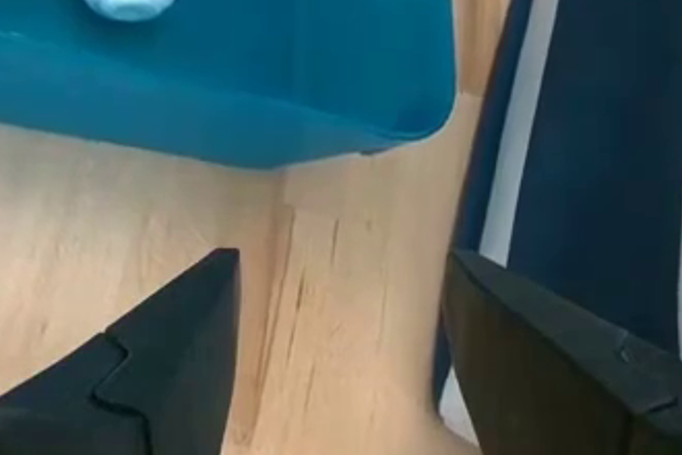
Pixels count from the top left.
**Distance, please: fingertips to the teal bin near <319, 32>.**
132 millimetres

